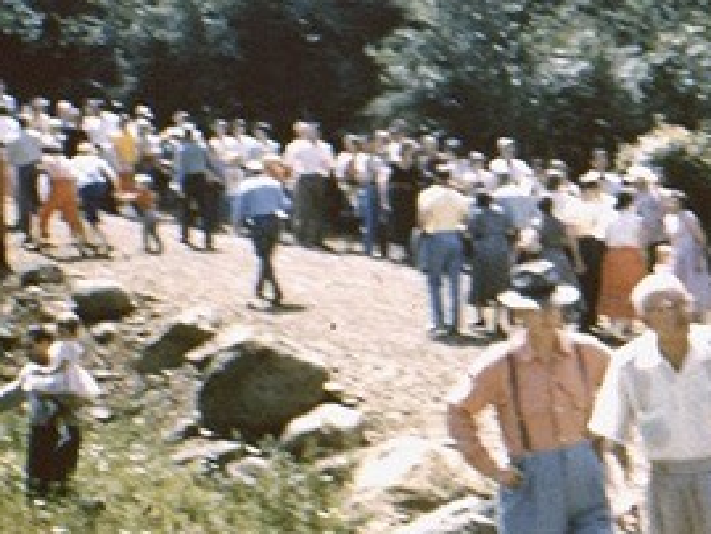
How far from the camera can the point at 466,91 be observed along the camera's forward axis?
28.0 meters

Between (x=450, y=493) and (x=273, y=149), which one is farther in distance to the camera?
(x=273, y=149)

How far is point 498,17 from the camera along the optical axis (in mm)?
28083

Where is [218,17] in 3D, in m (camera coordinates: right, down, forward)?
(-2.75, -4.99, 32.30)

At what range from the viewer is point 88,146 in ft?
70.1

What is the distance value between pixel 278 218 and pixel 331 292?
193cm

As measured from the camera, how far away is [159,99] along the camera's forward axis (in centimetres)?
3285

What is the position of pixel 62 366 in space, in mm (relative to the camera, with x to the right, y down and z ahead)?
(-1921, 646, 10742)

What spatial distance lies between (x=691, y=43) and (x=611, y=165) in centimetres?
265

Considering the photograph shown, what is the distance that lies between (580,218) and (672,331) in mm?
10134

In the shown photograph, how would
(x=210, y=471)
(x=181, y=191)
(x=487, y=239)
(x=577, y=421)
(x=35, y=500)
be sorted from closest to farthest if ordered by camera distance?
(x=577, y=421)
(x=35, y=500)
(x=210, y=471)
(x=487, y=239)
(x=181, y=191)

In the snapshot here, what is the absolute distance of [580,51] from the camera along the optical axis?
27.6m

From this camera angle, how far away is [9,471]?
37.8 feet

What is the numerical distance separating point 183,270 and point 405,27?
1361 centimetres

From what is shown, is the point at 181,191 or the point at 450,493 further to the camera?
the point at 181,191

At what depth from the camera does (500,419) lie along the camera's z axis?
672 centimetres

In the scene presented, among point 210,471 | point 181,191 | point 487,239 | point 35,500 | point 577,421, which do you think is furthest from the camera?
point 181,191

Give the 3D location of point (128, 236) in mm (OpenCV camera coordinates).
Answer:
(-2875, -389, 20634)

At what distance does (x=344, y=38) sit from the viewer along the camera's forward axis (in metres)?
31.9

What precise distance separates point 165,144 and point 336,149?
774cm

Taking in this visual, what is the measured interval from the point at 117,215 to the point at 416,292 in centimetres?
602

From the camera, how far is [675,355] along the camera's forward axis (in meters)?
6.32

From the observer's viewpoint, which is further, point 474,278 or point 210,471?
point 474,278
